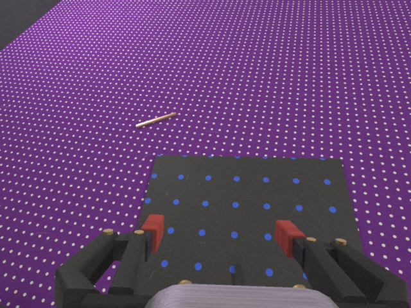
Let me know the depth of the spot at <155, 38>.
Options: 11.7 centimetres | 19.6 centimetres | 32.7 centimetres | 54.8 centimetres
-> 54.8 centimetres
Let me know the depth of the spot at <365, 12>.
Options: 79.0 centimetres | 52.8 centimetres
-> 52.8 centimetres
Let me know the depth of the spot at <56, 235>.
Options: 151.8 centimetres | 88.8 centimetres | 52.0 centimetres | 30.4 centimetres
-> 30.4 centimetres
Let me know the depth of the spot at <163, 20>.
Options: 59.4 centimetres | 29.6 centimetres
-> 59.4 centimetres
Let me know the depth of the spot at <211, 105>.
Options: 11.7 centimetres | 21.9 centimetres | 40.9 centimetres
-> 40.9 centimetres
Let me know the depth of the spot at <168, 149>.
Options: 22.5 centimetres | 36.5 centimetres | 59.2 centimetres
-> 36.5 centimetres
